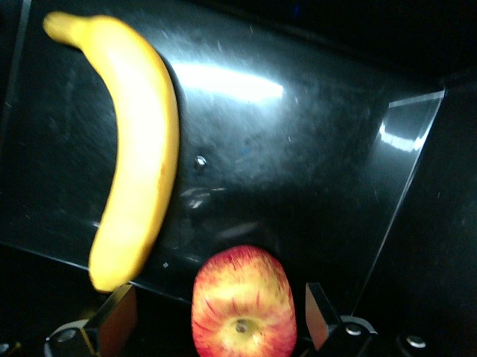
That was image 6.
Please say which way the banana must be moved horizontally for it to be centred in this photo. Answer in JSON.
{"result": "right"}

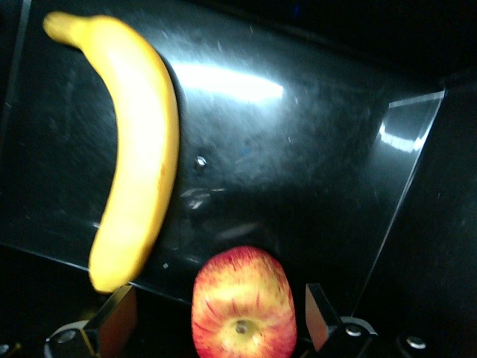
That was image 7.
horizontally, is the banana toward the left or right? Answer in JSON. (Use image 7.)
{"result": "left"}

